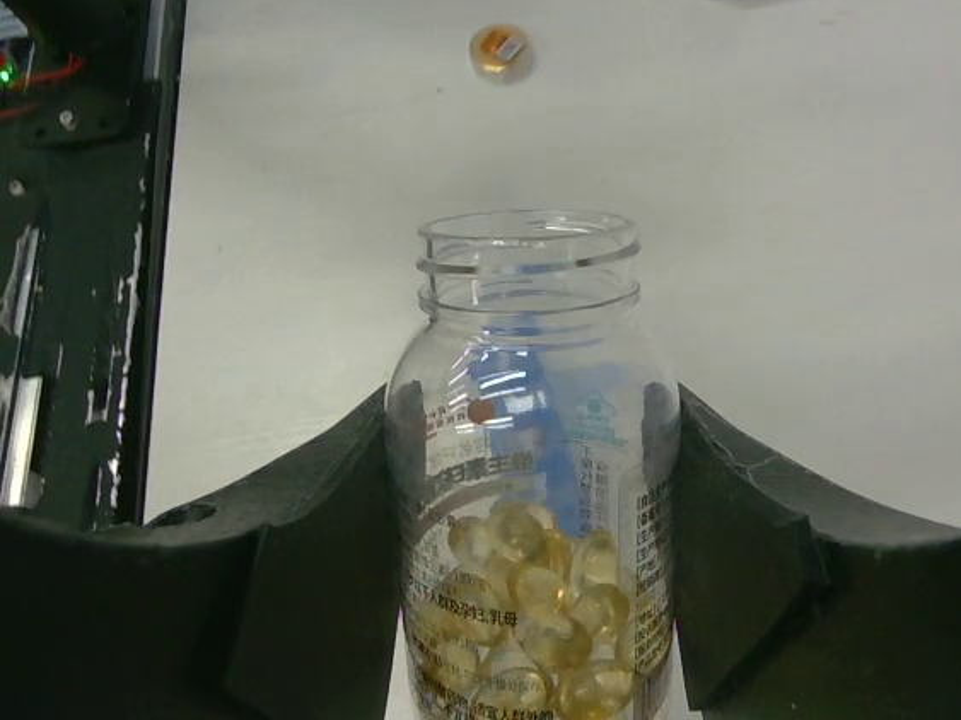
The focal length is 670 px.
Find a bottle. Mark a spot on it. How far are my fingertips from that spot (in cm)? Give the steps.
Where the fingertips would meet: at (538, 388), depth ≈ 14.9 cm
Bottle: at (533, 400), depth ≈ 9.4 cm
Forward = object depth − fingertip depth = 9.4 − 14.9 = -5.5 cm
Right of the fingertips ≈ 0.0 cm
Down from the fingertips ≈ -0.5 cm
Total distance = √(forward² + right² + down²) = √((-5.5)² + 0.0² + (-0.5)²) = 5.5 cm
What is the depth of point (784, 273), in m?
0.375
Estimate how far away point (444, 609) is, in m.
0.100
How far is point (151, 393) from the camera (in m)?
0.360
